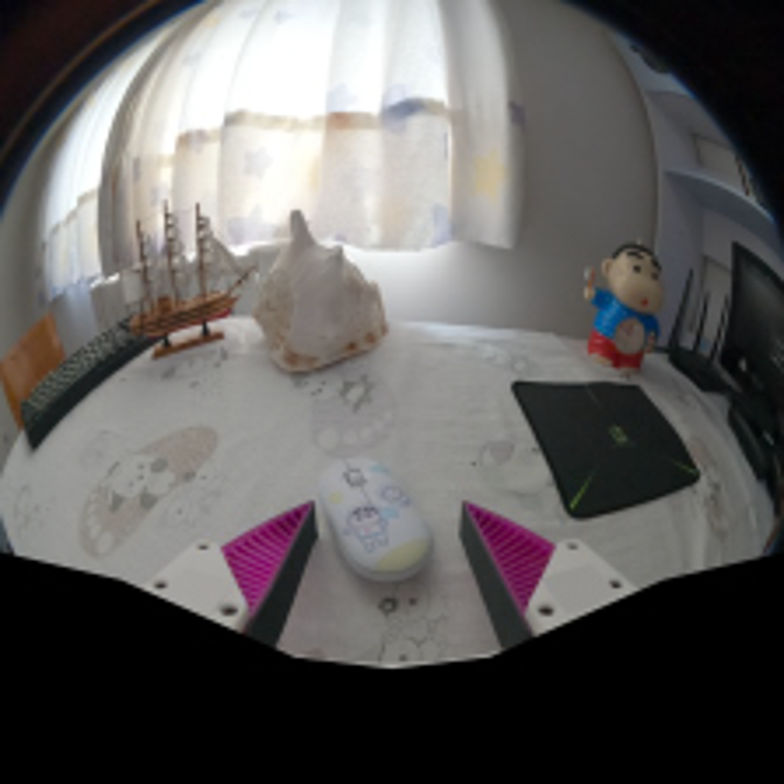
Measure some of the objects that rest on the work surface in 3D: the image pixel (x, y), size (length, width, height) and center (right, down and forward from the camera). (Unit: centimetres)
- white computer mouse: [376, 523], [10.1, 5.4, 2.7], [-1.5, 8.4, 19.4] cm

